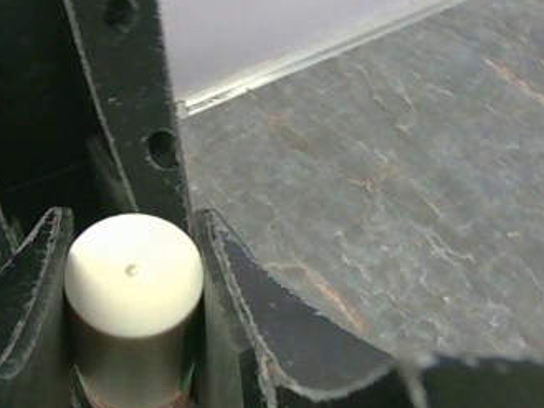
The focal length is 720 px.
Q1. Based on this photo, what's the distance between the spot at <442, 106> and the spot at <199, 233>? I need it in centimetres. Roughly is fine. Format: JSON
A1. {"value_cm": 56}

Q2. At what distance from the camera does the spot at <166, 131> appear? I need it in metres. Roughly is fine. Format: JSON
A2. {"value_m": 0.17}

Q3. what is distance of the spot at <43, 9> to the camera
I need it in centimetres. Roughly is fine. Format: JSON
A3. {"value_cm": 16}

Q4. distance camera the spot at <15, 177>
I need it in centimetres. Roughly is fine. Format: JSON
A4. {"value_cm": 18}

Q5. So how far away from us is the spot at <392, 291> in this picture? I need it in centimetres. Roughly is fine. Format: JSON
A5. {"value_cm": 57}

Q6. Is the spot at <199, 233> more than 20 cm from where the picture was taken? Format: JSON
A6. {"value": false}

